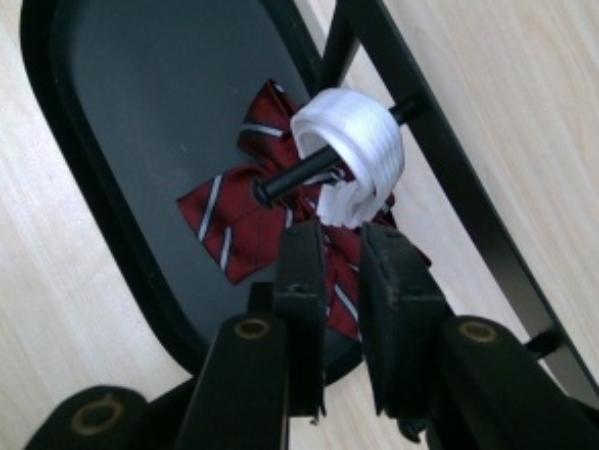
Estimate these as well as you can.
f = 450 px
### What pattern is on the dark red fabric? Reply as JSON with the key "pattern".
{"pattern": "stripes"}

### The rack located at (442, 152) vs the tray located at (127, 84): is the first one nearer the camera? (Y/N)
Y

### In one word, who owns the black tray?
Unknown

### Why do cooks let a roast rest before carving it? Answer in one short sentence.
Resting helps the meat keep its juices when it is cut.

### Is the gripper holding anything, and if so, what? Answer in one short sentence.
The gripper isn't holding anything; there is an empty gap between its jaws.

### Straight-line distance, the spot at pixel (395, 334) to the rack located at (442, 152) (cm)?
4.9

